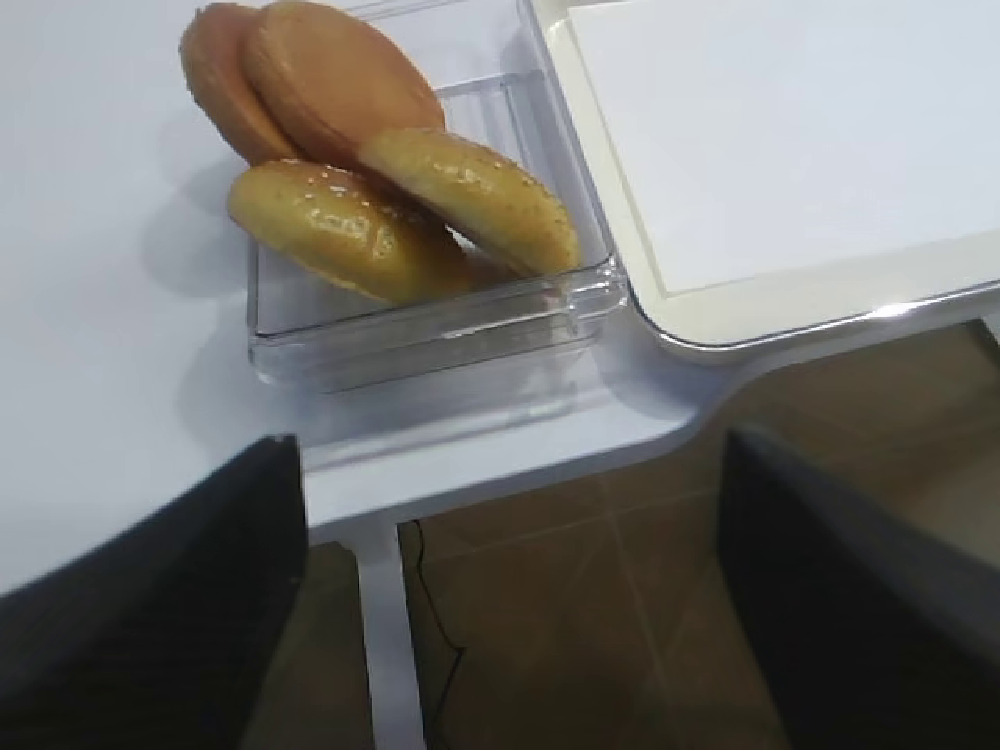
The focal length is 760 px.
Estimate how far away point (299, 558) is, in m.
0.12
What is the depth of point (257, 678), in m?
0.10
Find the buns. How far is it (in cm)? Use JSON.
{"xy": [455, 194], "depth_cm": 25.2}
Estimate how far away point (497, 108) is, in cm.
40.7
